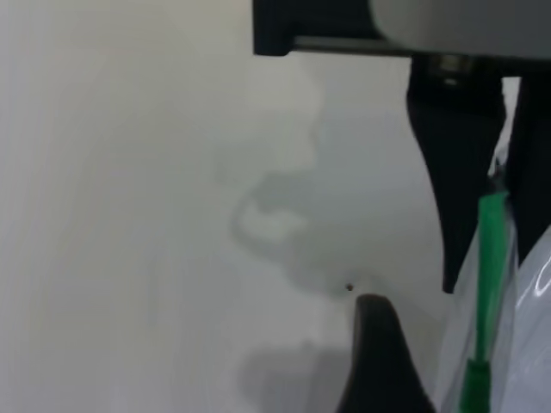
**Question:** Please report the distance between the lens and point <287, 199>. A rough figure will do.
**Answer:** 13 inches

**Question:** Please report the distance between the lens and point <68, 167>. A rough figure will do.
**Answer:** 14 inches

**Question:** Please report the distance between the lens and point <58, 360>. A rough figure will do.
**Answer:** 12 inches

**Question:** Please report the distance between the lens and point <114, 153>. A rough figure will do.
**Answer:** 14 inches

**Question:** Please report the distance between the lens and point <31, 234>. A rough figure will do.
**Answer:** 13 inches

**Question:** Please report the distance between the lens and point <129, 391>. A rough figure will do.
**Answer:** 12 inches

